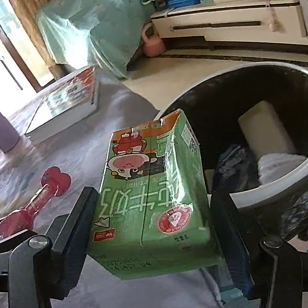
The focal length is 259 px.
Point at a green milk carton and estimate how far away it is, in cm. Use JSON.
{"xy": [153, 198], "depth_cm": 10.3}
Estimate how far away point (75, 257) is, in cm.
8.0
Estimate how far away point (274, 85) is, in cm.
27.6
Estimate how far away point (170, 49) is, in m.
1.769
